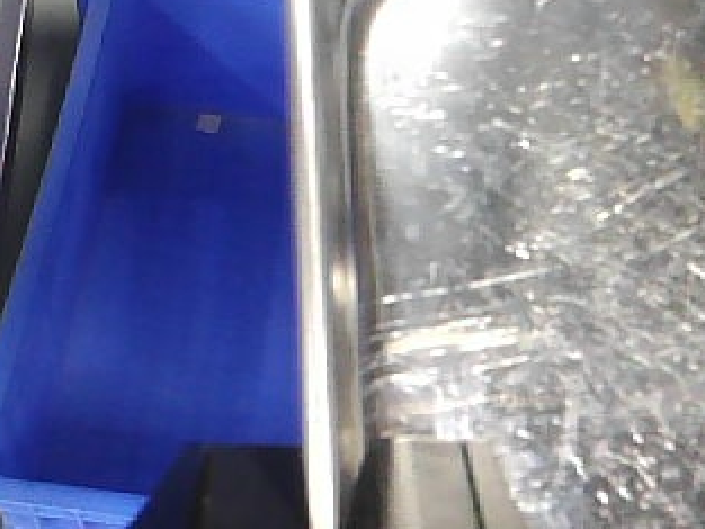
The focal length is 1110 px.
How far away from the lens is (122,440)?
2.528ft

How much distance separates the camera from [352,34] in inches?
6.98

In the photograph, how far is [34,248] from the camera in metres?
0.538

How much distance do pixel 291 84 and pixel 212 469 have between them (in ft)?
0.216

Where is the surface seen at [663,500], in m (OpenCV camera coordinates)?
(0.043, 0.033, 0.161)

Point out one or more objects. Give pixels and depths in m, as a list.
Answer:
- silver tray [676, 219]: 0.178 m
- blue bin [161, 287]: 0.835 m

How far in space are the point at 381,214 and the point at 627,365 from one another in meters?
0.041

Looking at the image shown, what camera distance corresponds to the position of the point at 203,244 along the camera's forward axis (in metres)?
0.856

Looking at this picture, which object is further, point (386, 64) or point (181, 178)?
point (181, 178)

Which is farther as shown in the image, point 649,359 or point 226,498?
point 649,359

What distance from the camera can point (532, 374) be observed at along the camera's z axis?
0.157 meters

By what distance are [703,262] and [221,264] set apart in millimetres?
689

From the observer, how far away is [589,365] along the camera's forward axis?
0.526 feet

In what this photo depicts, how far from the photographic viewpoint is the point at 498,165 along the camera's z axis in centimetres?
16.8

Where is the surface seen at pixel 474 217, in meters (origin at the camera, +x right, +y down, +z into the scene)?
(0.018, -0.007, 0.165)

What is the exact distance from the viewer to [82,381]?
788 millimetres

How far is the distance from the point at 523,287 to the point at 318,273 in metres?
0.040

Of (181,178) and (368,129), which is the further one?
(181,178)
